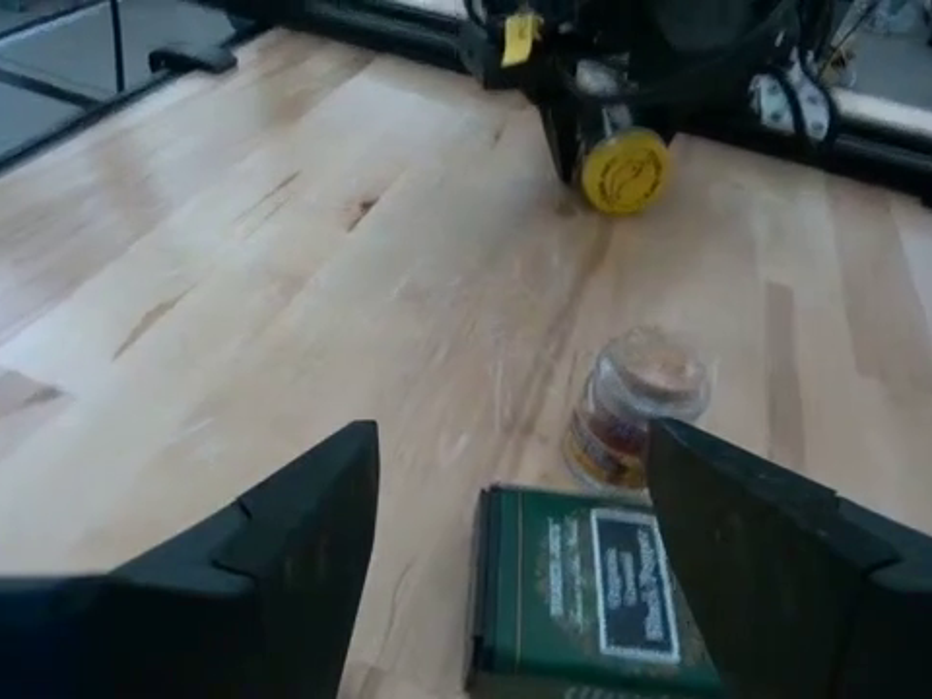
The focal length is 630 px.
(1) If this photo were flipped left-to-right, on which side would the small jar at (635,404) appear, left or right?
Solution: Left
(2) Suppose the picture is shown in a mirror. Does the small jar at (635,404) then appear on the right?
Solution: No
